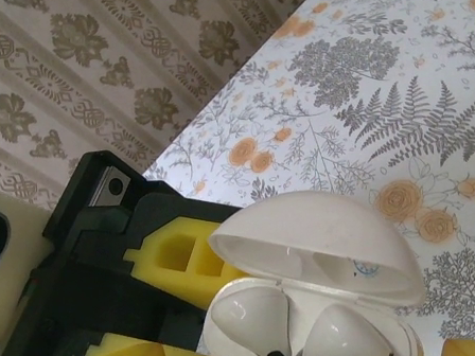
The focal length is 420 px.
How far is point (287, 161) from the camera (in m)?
0.439
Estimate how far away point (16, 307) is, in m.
0.119
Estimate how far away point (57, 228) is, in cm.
13.1
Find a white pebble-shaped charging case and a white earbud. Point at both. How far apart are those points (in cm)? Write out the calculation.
White pebble-shaped charging case: pixel (320, 247), depth ≈ 7.7 cm
White earbud: pixel (251, 316), depth ≈ 9.1 cm
Gap across the image ≈ 2.2 cm
Depth gap = 9.1 - 7.7 = 1.4 cm
Distance = sqrt(gap across the image^2 + depth gap^2) = sqrt(2.2^2 + 1.4^2) = 2.6 cm
